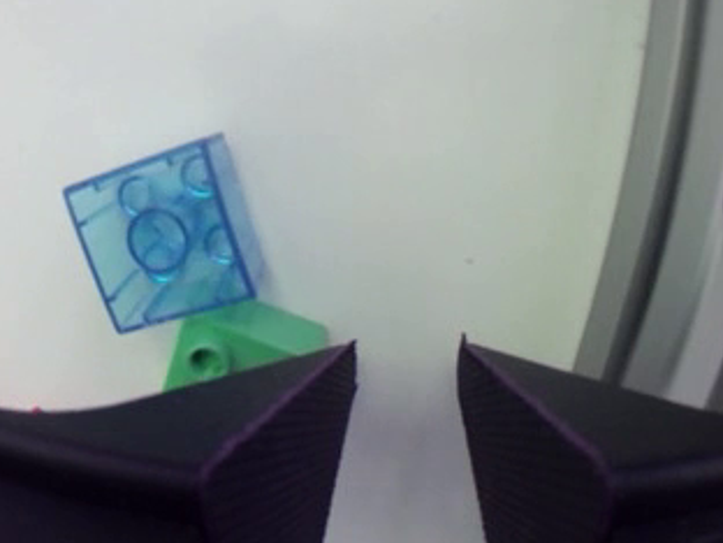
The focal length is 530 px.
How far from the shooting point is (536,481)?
0.060 m

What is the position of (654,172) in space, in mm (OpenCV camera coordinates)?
(67, -21, 106)

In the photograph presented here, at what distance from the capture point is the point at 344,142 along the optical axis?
0.112 metres

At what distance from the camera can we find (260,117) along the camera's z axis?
109 mm

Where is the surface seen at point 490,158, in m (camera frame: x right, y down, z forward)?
(0.029, -0.025, 0.116)

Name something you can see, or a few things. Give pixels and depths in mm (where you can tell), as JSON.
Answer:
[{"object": "clear blue brick", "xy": [161, 233]}, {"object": "small green brick", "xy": [244, 335], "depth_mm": 108}]

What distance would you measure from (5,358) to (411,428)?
117 mm

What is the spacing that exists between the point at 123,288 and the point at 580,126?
0.355 ft

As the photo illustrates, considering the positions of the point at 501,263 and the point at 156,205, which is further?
the point at 501,263

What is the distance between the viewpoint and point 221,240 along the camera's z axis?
9.8 cm

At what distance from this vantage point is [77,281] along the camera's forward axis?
0.390 feet

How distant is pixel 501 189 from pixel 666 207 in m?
0.039

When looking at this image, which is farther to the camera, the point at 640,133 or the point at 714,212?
the point at 640,133

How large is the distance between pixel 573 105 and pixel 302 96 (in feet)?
0.207

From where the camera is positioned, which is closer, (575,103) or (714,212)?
(714,212)

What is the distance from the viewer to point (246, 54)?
0.104 metres

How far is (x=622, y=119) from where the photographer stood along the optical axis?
114mm

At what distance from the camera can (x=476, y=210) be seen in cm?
12.0
